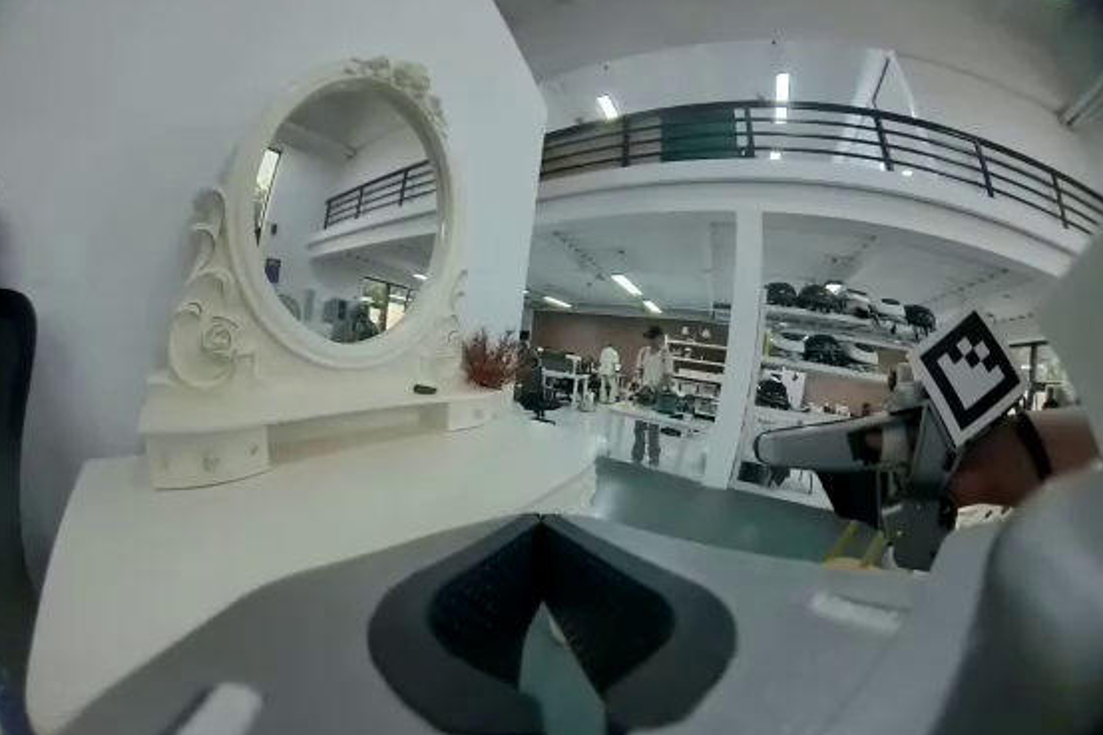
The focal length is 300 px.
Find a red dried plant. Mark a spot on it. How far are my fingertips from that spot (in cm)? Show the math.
Where the fingertips would meet: at (554, 500), depth: about 11.0 cm
Red dried plant: at (488, 363), depth: about 84.5 cm
Forward = object depth - fingertip depth = 84.5 - 11.0 = 73.5 cm
Right of the fingertips: about -13.5 cm
Down from the fingertips: about -5.0 cm
Total distance = sqrt(forward^2 + right^2 + down^2) = sqrt(73.5^2 + (-13.5)^2 + (-5.0)^2) = 74.9 cm
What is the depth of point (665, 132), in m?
2.47
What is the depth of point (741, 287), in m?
2.07
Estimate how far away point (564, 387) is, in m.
5.02
